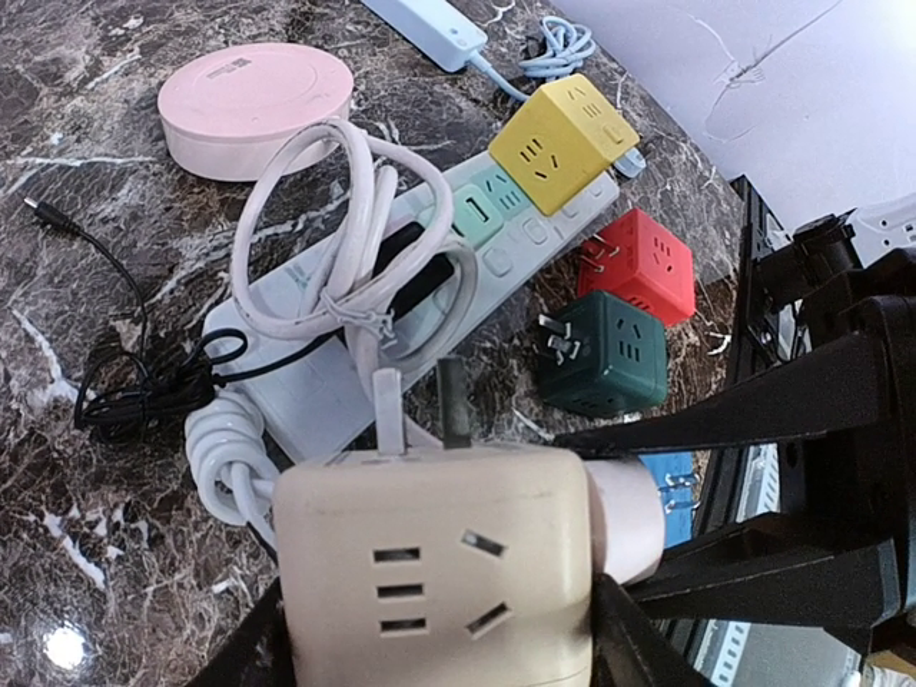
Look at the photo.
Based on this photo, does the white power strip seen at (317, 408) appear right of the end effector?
no
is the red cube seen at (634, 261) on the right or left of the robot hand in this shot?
right
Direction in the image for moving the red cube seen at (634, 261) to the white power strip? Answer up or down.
down
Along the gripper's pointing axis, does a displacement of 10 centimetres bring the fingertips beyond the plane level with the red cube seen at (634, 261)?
no
